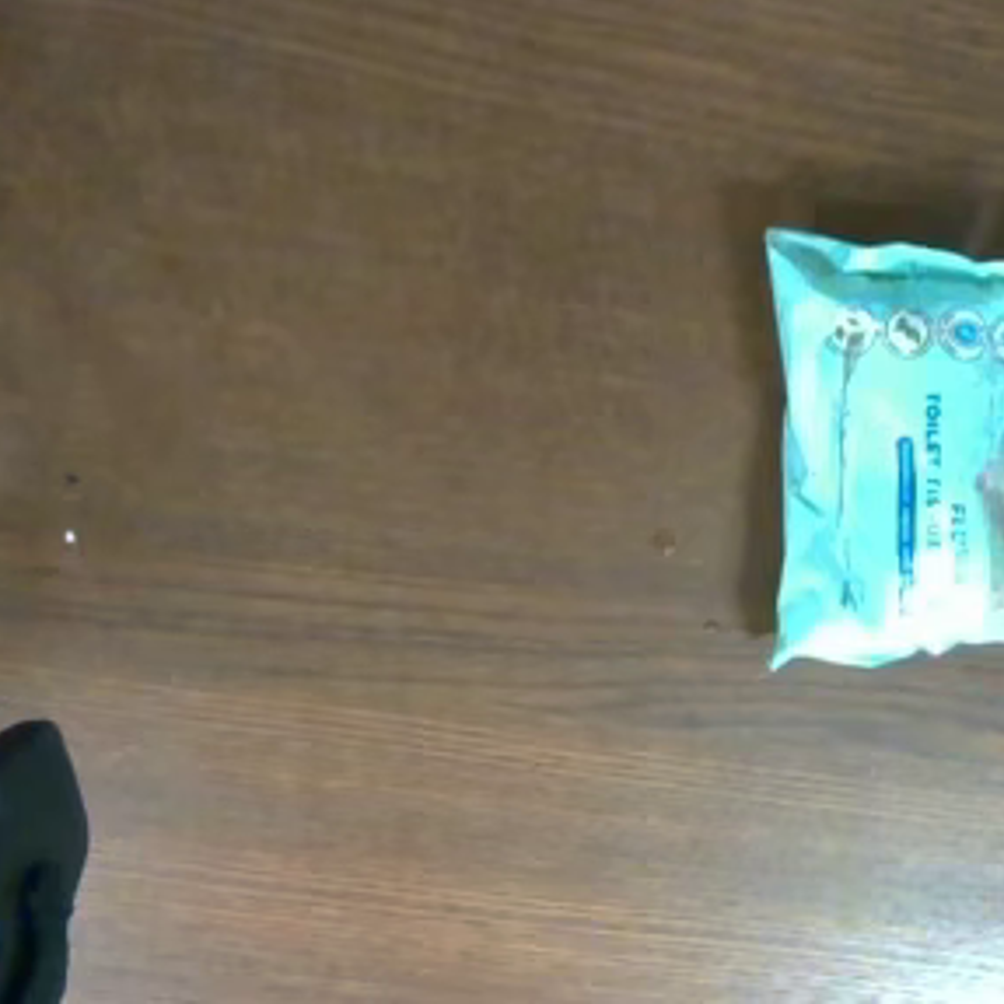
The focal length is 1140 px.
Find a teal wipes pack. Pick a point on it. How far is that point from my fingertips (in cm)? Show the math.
Where the fingertips would meet: pixel (638, 779), depth ≈ 9.5 cm
Teal wipes pack: pixel (907, 320), depth ≈ 30.1 cm
Ahead = object depth - fingertip depth = 30.1 - 9.5 = 20.6 cm
Right of the fingertips ≈ 6.9 cm
Down from the fingertips ≈ -4.9 cm
Straight-line distance = √(ahead² + right² + down²) = √(20.6² + 6.9² + (-4.9)²) = 22.3 cm
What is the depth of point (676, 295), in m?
0.328
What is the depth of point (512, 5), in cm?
31.9
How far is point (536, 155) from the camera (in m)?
0.322
